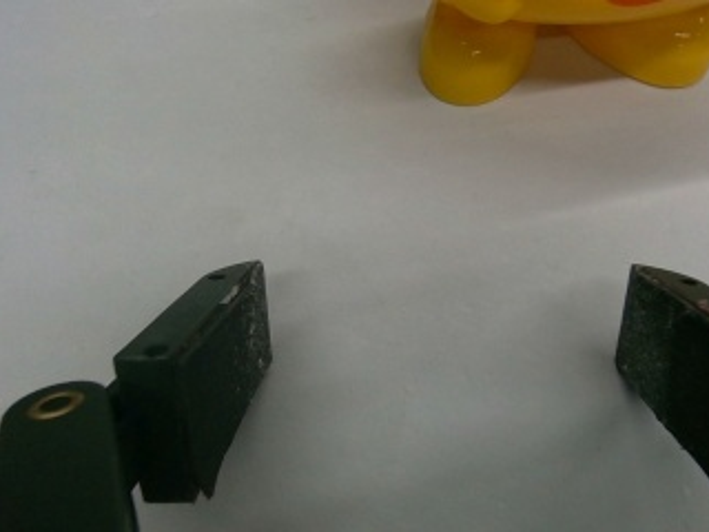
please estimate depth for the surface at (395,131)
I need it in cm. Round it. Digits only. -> 13
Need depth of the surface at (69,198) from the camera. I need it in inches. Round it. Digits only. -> 5
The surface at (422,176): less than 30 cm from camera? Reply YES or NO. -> YES
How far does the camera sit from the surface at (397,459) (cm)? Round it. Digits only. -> 9
